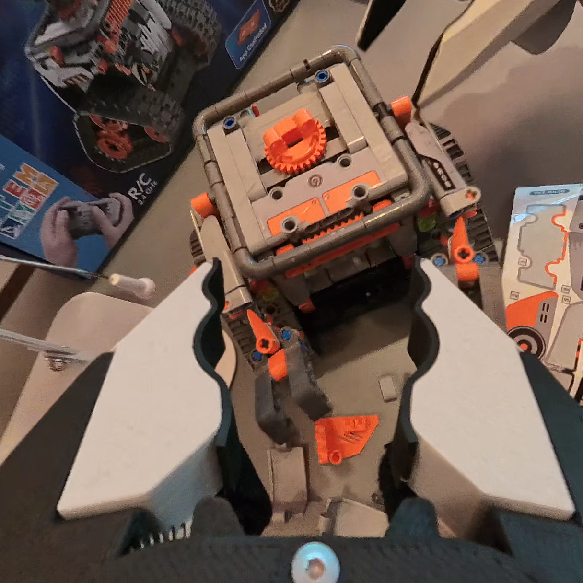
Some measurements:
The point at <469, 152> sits 270 mm from the camera.
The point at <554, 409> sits 71 mm from the camera.
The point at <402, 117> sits 170 mm from the camera.
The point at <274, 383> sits 161 mm from the camera.
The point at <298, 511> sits 229 mm from the camera.
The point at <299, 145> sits 176 mm from the camera.
